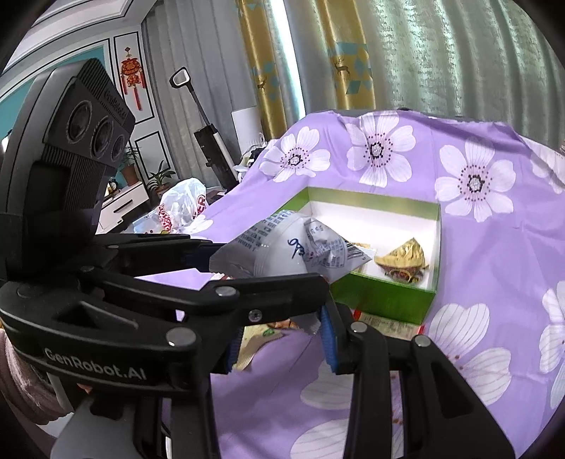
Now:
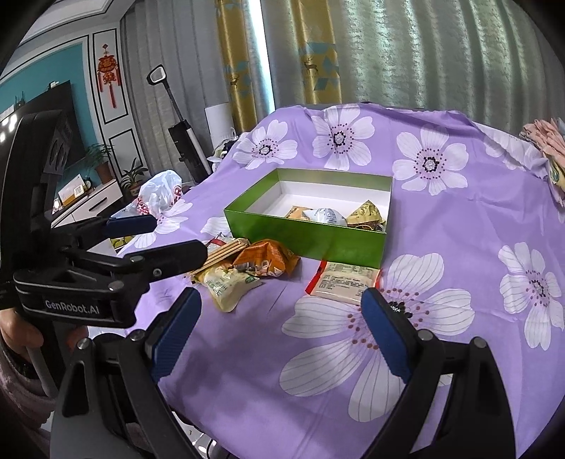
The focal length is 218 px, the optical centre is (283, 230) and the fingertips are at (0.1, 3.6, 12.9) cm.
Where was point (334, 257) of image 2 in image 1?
[370, 306]
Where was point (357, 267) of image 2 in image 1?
[396, 323]
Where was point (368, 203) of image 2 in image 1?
[413, 241]
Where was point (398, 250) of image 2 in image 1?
[443, 297]
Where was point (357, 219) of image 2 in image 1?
[395, 262]
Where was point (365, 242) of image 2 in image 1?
[407, 295]
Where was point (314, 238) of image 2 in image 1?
[348, 286]
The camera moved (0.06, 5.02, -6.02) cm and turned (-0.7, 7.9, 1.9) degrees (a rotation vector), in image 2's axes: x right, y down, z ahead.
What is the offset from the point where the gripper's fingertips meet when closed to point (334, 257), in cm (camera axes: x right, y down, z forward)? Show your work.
Match in image 1: (370, 306)
Lens distortion: too large to triangulate
Depth ≈ 31.4 cm
Right of the camera ≈ 7.5 cm
Down from the camera ≈ 4.0 cm
Offset = (right, down, depth) − fingertips = (7.5, 4.0, 31.4) − (0.1, 3.6, 12.9) = (7.4, 0.4, 18.5) cm
Is that point where the fingertips would close? no
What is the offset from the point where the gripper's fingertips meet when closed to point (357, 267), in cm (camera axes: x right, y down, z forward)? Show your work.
Match in image 1: (396, 323)
Lens distortion: too large to triangulate
Depth ≈ 29.1 cm
Right of the camera ≈ 10.5 cm
Down from the camera ≈ 5.2 cm
Offset = (right, down, depth) − fingertips = (10.5, 5.2, 29.1) − (0.1, 3.6, 12.9) = (10.4, 1.6, 16.2) cm
Is that point where the fingertips would close? no
